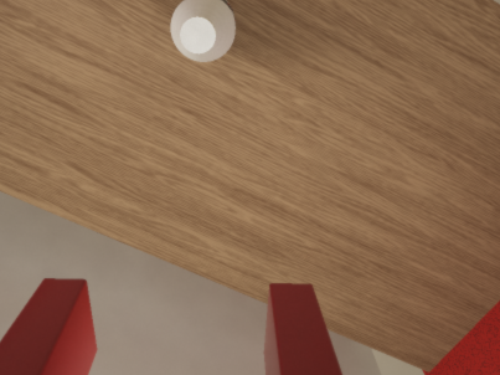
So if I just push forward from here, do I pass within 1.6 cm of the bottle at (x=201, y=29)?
nope
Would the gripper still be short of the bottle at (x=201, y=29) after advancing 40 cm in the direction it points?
nope
